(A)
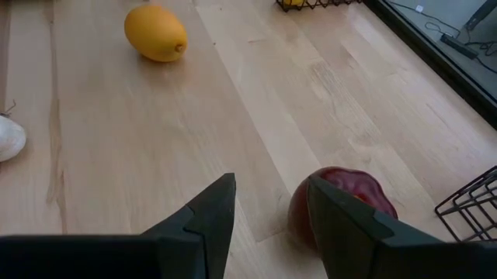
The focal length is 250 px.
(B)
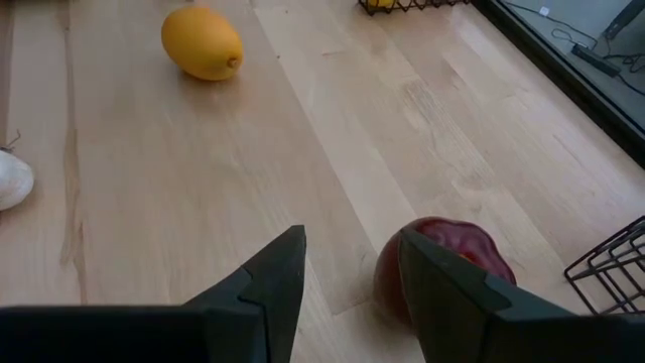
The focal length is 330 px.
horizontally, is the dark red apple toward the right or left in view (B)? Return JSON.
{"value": "right"}

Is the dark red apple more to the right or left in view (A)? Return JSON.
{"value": "right"}

